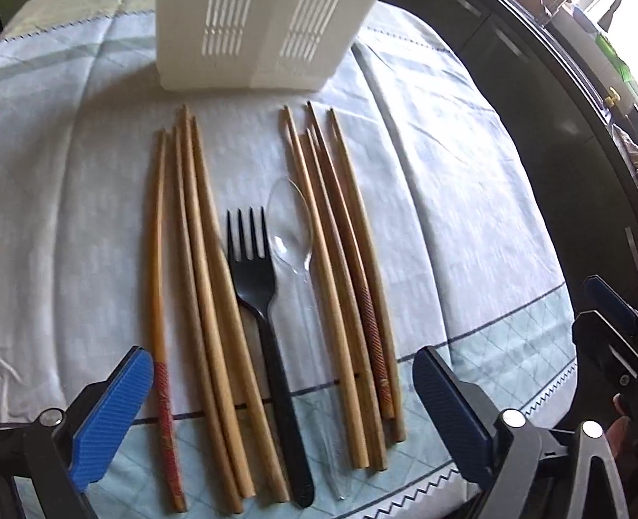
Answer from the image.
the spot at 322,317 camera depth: 183 mm
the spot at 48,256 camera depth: 135 mm
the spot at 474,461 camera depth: 67 mm
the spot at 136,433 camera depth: 127 mm
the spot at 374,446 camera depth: 166 mm
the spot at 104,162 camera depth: 164 mm
